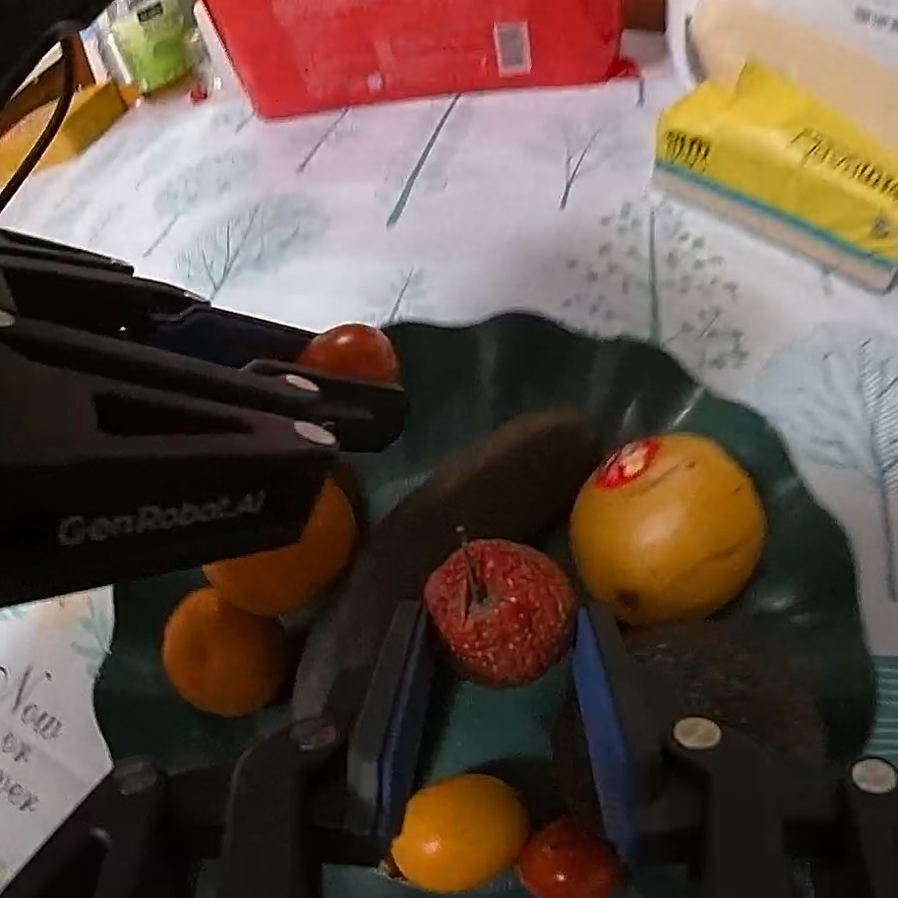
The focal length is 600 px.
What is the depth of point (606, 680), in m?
0.089
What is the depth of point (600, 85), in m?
0.363
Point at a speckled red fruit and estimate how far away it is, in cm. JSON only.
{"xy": [499, 610], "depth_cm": 10.6}
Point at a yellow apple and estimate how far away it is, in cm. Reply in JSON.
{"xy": [666, 524], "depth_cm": 13.9}
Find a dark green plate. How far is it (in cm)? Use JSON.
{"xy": [808, 543], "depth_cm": 16.1}
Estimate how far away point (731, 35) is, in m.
0.231
